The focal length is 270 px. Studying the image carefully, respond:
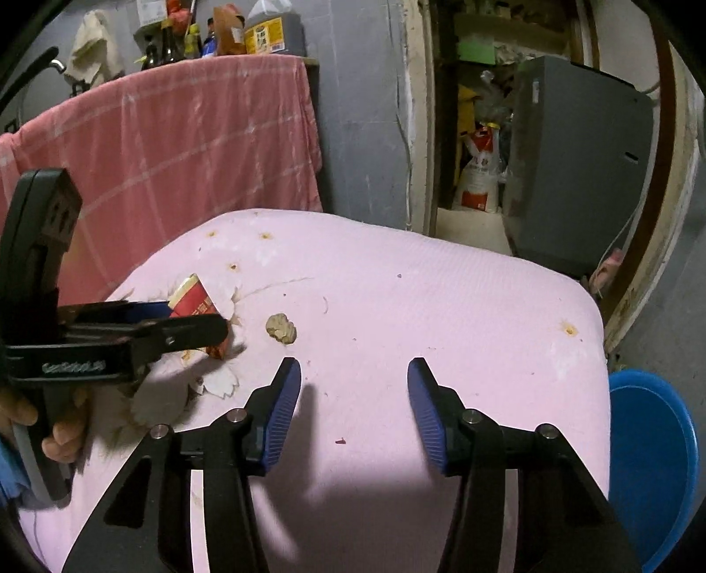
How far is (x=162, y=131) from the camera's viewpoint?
0.24 metres

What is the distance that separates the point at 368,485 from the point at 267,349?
0.326 ft

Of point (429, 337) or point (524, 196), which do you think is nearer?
point (429, 337)

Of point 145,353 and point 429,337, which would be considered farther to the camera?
point 429,337

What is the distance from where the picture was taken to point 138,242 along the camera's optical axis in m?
0.27

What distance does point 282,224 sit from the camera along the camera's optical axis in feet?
0.89

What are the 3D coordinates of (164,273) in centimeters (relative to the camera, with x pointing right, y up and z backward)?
(-18.6, 2.0, -22.5)

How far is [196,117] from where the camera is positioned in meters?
0.28

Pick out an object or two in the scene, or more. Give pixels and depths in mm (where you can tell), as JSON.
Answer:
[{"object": "blue bin", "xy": [649, 462]}, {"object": "dark grey appliance", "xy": [573, 176]}, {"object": "pink checked cloth", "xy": [176, 146], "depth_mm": 268}, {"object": "pack", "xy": [193, 300], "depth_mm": 140}]

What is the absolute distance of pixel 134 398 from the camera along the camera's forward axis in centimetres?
12.1

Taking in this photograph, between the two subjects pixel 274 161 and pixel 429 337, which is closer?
pixel 429 337

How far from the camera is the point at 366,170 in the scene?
613mm

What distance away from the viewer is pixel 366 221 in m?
0.71

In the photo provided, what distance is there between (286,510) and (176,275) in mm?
222

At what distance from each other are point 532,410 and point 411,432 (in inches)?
2.56

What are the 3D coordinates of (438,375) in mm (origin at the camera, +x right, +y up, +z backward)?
(46, -43, -133)

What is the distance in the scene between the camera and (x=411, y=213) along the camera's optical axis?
650 millimetres

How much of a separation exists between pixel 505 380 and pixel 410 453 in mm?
65
